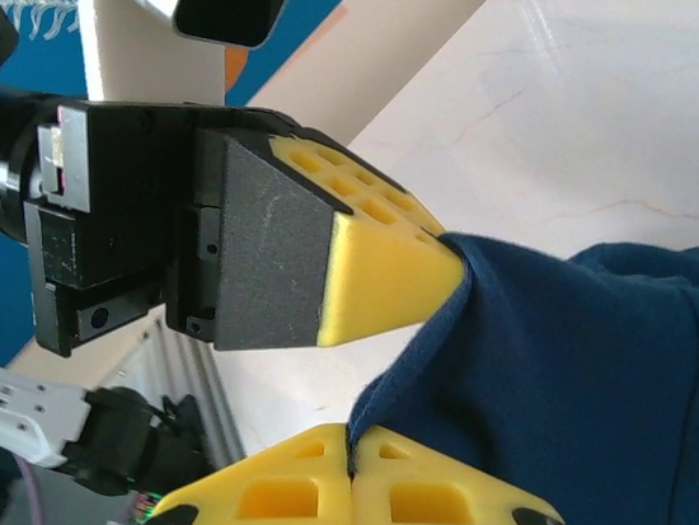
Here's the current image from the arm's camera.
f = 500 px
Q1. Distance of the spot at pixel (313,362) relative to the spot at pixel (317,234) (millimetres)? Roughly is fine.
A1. roughly 414 mm

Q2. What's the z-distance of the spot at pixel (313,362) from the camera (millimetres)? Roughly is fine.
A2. roughly 515 mm

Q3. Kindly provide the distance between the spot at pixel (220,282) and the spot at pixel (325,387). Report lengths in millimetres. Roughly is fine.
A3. roughly 372 mm

